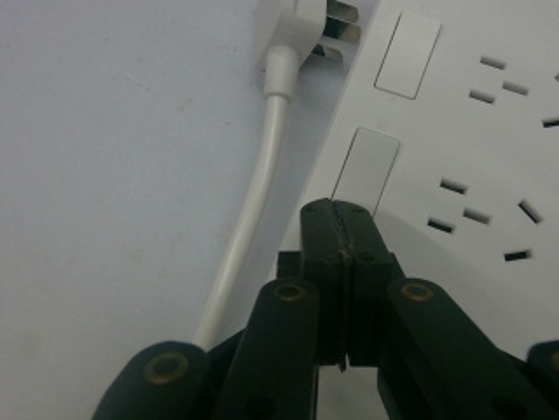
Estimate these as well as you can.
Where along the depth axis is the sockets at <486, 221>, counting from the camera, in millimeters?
109 mm
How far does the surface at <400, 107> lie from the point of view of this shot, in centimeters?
11.8 cm
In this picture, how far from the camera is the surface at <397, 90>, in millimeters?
119 mm
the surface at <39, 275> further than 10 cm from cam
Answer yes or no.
Yes
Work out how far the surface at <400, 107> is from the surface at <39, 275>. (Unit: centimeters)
14.3 cm
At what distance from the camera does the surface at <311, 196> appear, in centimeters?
11.6 cm
